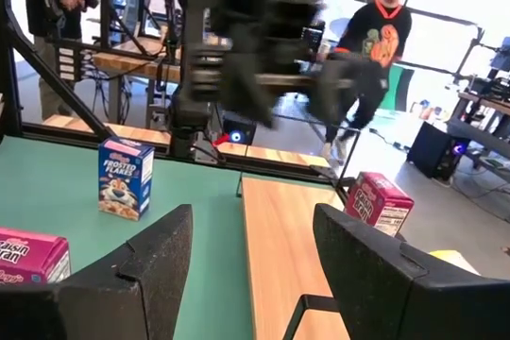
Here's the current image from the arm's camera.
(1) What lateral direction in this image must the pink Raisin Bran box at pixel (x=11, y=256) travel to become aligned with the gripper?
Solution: Right.
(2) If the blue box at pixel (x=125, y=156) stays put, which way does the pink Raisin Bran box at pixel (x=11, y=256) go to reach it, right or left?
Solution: Right.
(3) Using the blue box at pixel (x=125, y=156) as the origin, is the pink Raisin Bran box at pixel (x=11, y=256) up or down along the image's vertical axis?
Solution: Down.
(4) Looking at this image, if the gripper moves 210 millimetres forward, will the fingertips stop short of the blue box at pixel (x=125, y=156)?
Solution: Yes.
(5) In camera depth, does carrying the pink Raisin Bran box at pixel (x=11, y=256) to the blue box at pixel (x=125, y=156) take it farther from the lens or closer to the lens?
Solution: Farther.
